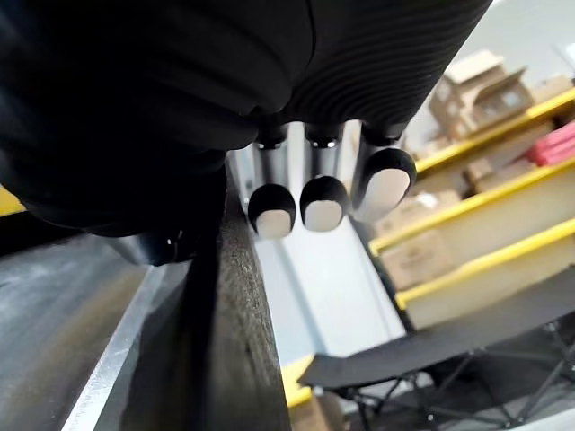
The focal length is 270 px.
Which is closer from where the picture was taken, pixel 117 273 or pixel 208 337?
pixel 208 337

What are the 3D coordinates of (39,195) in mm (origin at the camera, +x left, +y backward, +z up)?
(55, -61, 7)

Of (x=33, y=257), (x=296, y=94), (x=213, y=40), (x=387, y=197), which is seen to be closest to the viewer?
(x=213, y=40)

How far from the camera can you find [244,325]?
0.075m

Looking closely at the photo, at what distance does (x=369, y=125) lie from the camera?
0.094 m

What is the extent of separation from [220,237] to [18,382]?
134mm

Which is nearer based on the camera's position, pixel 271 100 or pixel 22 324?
pixel 271 100

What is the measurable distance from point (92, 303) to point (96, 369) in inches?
4.21

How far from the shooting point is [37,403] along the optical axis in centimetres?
10.9

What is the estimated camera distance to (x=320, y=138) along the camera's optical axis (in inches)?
4.25

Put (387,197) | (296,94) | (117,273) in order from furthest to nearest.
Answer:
(117,273) → (387,197) → (296,94)

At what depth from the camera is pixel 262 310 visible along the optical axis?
95 millimetres

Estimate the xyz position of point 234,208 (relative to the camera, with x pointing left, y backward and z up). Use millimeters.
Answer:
(18, -105, 7)

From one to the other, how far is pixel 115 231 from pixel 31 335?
146mm

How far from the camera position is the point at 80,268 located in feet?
0.640

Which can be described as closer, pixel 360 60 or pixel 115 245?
pixel 360 60

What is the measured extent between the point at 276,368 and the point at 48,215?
0.075 meters

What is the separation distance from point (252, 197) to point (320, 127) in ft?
0.128

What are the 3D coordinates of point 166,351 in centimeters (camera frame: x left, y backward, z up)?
(2.7, -6.4, -2.9)

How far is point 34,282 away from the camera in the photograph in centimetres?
21.7

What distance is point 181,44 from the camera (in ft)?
0.154

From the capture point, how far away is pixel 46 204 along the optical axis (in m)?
0.063
